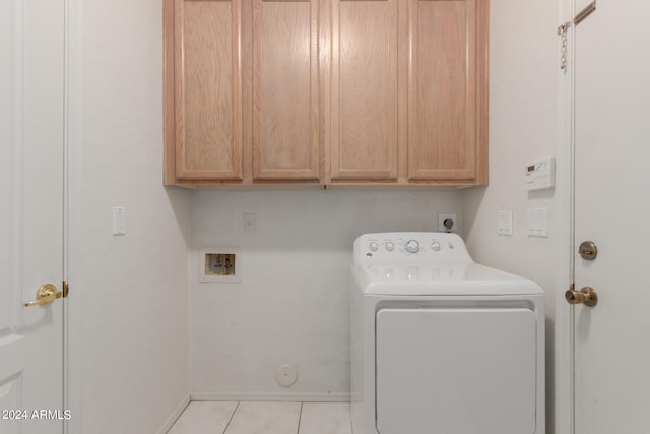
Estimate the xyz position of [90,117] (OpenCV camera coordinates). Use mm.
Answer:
(-838, -356, 1090)

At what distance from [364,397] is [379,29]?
65.8 inches

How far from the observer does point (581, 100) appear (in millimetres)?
1005

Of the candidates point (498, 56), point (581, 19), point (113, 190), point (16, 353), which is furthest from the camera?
point (498, 56)

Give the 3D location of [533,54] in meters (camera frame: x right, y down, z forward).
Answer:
(0.84, -0.66, 1.23)

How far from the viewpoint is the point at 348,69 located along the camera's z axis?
1.56m

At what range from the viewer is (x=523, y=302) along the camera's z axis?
1.05 meters

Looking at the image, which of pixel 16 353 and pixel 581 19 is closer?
pixel 16 353

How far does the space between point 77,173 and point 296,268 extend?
1186 mm

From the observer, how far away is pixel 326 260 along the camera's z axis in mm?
1897

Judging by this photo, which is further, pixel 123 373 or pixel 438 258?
pixel 438 258

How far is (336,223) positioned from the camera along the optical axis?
6.23 ft

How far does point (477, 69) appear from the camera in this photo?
1.56 meters

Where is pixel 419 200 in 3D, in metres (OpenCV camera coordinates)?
(0.59, -0.10, 1.90)

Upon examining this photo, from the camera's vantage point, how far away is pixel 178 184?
5.25ft

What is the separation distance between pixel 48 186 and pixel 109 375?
0.75 metres

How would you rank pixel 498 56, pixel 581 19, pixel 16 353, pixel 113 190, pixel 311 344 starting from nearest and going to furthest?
pixel 16 353 < pixel 581 19 < pixel 113 190 < pixel 498 56 < pixel 311 344

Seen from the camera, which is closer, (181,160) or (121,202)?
(121,202)

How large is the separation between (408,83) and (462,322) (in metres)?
1.17

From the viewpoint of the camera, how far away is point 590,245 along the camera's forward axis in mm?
958

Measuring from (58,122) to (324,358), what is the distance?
1.71m

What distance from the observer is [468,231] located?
182cm

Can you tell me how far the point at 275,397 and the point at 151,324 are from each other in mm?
876
